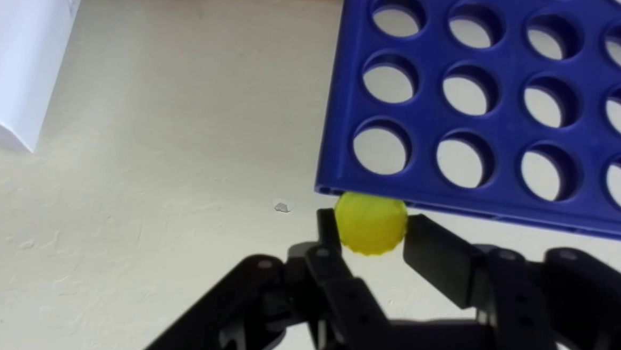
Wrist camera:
Verify: the yellow disc seen at column 370, row 218 has smaller depth from the camera than point column 136, row 217.
Yes
Work out how far point column 469, row 234 is from the camera's viewpoint. [metres]
0.379
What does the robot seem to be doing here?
Putting a game piece into a grid
Please verify whether the lens is less than 0.051 m from point column 510, row 327.
No
the depth at the blue upright grid rack seen at column 429, row 117, in metres?
0.169
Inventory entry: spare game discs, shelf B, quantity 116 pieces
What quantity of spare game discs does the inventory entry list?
116 pieces
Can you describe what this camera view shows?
A black gripper holds a yellow disc at the edge of a blue plastic grid with rows of round holes. The background is a pale, slightly marked surface, and a white object shows in the upper left corner.
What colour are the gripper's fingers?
Black
